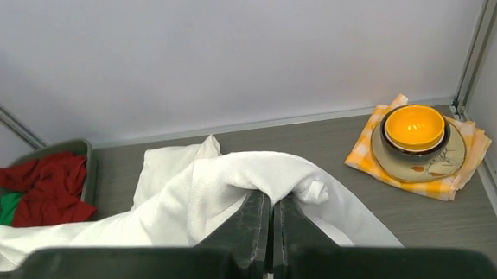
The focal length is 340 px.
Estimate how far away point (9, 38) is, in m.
0.72
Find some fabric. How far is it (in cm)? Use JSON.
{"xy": [206, 193], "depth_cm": 14.4}
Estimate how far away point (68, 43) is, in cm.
73.6
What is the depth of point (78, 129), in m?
0.96
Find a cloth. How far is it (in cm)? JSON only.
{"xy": [442, 188], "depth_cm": 66.7}
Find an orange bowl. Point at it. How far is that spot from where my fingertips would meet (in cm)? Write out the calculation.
Where the fingertips would meet: at (271, 192), depth ~ 14.9 cm
Orange bowl: at (416, 126), depth ~ 70.5 cm
Forward = object depth - fingertip depth = 70.5 - 14.9 = 55.6 cm
Right of the fingertips ~ 29.2 cm
Down from the fingertips ~ -7.0 cm
Total distance = sqrt(forward**2 + right**2 + down**2) = sqrt(55.6**2 + 29.2**2 + (-7.0)**2) = 63.2 cm
